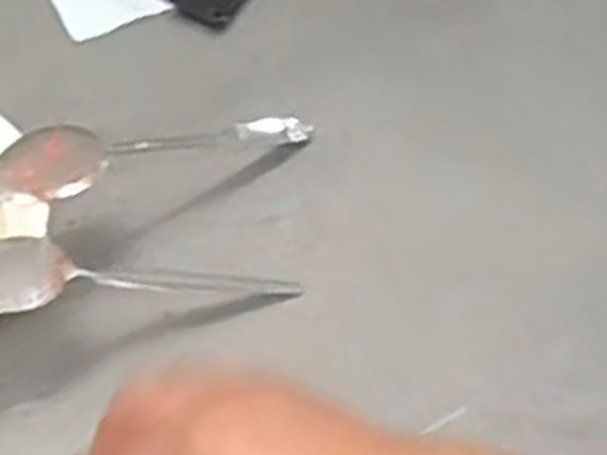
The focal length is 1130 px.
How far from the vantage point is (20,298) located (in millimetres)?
513

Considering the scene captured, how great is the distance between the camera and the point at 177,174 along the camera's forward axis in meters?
0.607

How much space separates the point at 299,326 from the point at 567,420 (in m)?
0.140

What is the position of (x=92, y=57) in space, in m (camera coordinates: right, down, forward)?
(-0.120, -0.097, 0.647)

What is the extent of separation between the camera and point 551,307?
0.580 metres

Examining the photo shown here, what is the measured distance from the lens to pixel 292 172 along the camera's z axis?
2.007 ft

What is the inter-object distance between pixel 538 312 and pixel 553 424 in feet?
0.191

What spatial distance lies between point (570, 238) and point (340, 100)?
0.149m

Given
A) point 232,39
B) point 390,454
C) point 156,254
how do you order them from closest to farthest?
point 390,454 → point 156,254 → point 232,39

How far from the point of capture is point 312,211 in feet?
1.985

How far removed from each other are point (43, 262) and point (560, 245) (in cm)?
26.5

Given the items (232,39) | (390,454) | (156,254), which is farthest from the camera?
(232,39)

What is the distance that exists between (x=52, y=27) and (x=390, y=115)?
0.663 ft

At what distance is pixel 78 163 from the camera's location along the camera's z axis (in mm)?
551

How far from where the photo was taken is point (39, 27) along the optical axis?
653 mm

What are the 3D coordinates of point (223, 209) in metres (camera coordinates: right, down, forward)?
(-0.042, -0.010, 0.603)

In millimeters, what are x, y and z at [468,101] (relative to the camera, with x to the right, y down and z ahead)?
(94, -72, 638)

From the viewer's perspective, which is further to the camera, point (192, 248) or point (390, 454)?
point (192, 248)

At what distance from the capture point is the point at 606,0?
68.1cm

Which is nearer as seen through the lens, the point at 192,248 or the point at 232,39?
the point at 192,248

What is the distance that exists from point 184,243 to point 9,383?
0.111 metres

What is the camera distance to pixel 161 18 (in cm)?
65.9
